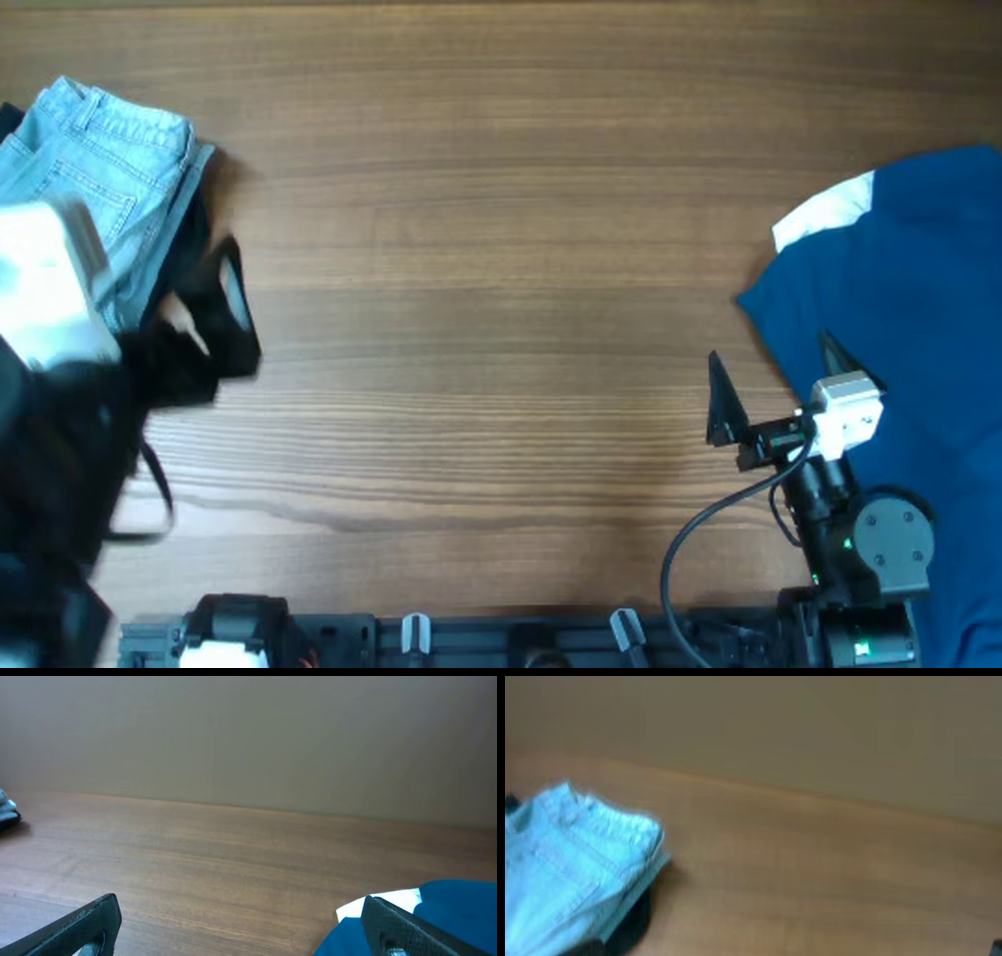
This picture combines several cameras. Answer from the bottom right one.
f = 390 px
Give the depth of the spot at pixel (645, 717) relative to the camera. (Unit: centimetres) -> Roughly 66 centimetres from the viewpoint.
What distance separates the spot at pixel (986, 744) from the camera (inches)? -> 24 inches, roughly.
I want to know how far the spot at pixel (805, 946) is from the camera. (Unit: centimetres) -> The depth is 53 centimetres.
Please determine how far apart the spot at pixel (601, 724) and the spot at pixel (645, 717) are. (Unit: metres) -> The distance is about 0.08 metres.
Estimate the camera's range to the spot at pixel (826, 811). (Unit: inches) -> Around 28 inches.
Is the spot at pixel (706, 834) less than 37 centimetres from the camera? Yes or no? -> no
